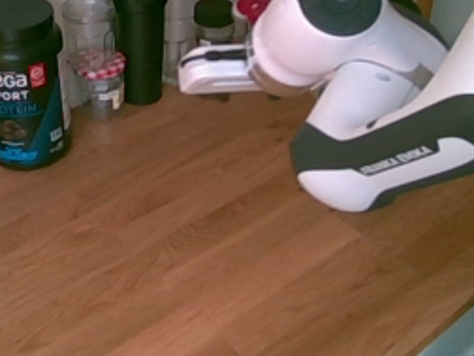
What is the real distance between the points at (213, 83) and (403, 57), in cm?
21.9
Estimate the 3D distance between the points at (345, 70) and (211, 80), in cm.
13.3
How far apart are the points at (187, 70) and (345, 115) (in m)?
0.185
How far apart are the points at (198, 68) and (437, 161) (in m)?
0.256
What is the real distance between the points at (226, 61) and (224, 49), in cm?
1.9
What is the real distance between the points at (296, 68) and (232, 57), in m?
0.095
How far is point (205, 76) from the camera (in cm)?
76.4
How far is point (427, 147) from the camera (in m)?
0.585
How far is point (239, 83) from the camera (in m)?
0.800
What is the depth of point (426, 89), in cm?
62.5
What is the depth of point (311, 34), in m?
0.612
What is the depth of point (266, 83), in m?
0.739
